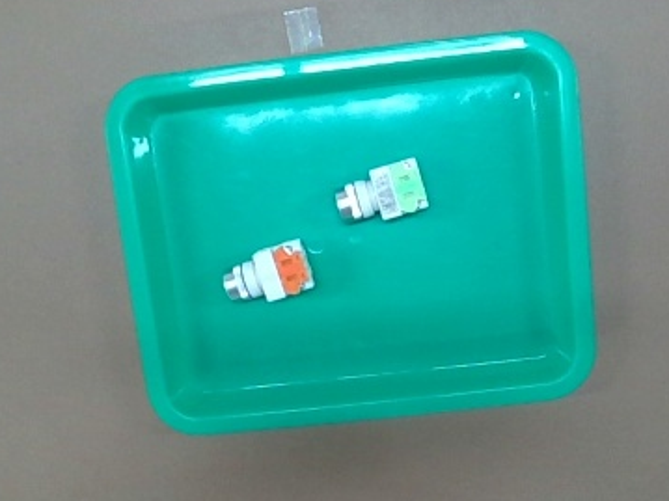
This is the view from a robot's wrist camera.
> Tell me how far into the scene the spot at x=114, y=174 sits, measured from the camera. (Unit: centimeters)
51.9 cm
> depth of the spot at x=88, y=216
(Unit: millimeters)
554 mm
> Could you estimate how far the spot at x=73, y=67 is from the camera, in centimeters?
54.1 cm
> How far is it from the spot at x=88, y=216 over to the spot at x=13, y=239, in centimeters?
6.1 cm
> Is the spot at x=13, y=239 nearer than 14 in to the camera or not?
No
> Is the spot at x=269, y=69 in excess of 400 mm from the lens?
Yes
